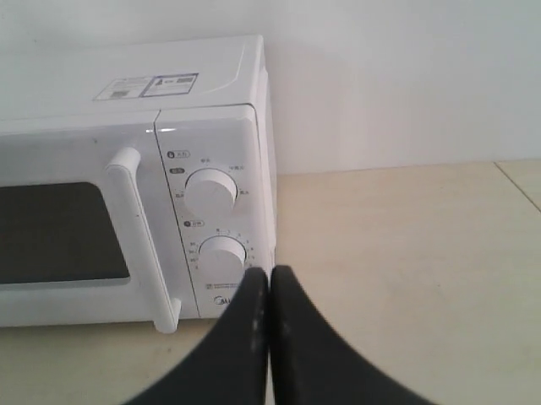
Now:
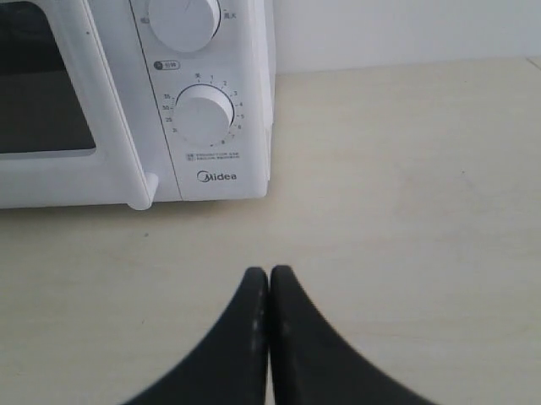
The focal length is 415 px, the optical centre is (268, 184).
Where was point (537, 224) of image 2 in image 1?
[499, 341]
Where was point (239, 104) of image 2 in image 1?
[250, 248]
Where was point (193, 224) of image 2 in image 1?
hidden
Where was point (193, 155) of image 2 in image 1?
[212, 285]
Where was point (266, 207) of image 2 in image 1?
hidden
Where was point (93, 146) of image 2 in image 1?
[127, 275]
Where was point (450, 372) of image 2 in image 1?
out of view
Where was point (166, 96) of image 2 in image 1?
[192, 244]
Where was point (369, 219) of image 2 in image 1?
[360, 335]
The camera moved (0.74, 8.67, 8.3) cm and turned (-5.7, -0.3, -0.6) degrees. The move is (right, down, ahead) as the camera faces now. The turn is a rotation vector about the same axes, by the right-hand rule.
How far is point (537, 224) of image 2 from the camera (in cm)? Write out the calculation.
In image 1: (499, 341)
Lens distortion: small
Without the rotation = (499, 341) rotated by (5.7, 0.3, 0.6) degrees = (493, 298)
Shift in y = 298 − 224 = 74 px
Pixels from centre = 298 − 184 = 114 px
Depth = (focal length × move down − pixels from centre × move ahead) ÷ shift = (415 × 8.67 − 114 × 8.3) ÷ 74 = (3598.05 − 946.2) ÷ 74 = 2651.85 ÷ 74 = 35.8 cm
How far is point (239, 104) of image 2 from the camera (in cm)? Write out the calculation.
In image 1: (250, 248)
Lens distortion: small
Without the rotation = (250, 248) rotated by (5.7, 0.3, 0.6) degrees = (252, 206)
Shift in y = 206 − 104 = 102 px
Pixels from centre = 206 − 184 = 22 px
Depth = (focal length × move down − pixels from centre × move ahead) ÷ shift = (415 × 8.67 − 22 × 8.3) ÷ 102 = (3598.05 − 182.6) ÷ 102 = 3415.45 ÷ 102 = 33.5 cm
